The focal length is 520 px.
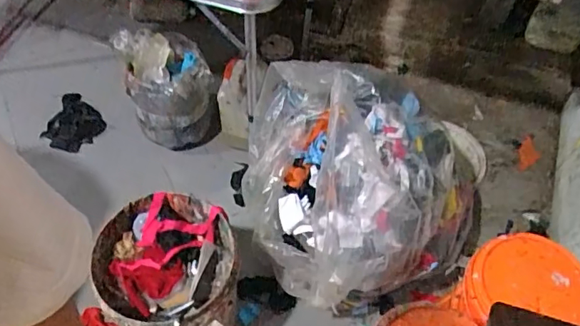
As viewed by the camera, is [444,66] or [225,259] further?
[444,66]

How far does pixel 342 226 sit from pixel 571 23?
4.025 ft

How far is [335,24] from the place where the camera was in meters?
1.924

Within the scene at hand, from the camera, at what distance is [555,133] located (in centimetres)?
184.4

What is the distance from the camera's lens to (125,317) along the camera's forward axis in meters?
1.027

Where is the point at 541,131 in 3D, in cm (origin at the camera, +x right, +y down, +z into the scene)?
(90.9, -11.3, 185.7)

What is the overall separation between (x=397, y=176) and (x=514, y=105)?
37.70 inches

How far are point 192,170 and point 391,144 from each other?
0.812 m

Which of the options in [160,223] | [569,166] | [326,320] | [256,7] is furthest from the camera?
[569,166]

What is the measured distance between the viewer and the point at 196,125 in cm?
161.8

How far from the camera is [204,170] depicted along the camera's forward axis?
1.776 m

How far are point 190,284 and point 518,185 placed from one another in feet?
3.757

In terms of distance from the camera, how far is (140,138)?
1.839 meters

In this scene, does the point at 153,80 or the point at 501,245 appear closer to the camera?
the point at 501,245

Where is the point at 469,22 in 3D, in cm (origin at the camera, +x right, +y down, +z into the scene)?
(65.8, -51.5, 188.7)

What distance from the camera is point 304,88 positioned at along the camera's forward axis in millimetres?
1284

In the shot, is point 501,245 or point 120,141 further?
point 120,141

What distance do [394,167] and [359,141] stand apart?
0.103 meters

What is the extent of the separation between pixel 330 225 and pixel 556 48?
1.209 meters

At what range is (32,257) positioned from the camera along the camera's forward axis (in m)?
0.302

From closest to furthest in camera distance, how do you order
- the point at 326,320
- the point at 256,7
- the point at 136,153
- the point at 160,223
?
the point at 256,7
the point at 160,223
the point at 326,320
the point at 136,153

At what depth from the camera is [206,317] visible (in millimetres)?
1094

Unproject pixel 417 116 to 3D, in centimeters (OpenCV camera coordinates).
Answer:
(32.1, -11.7, 129.6)
